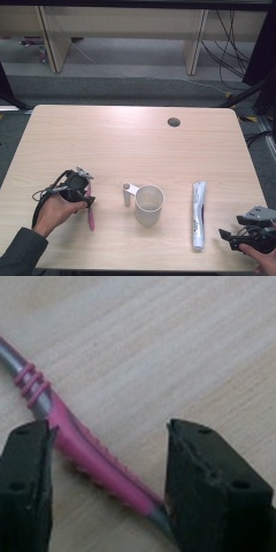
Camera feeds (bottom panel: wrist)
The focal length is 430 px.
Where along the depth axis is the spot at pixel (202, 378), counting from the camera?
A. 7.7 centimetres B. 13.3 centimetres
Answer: B
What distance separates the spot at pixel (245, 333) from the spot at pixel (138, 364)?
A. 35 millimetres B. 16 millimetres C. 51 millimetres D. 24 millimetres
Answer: A
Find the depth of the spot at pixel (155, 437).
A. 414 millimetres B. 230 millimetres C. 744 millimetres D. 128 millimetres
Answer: D
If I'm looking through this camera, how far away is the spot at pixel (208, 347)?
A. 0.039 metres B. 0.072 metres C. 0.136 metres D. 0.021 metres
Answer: C
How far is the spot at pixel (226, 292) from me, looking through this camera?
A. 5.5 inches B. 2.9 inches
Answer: A
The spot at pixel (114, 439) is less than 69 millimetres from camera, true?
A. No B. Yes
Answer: A
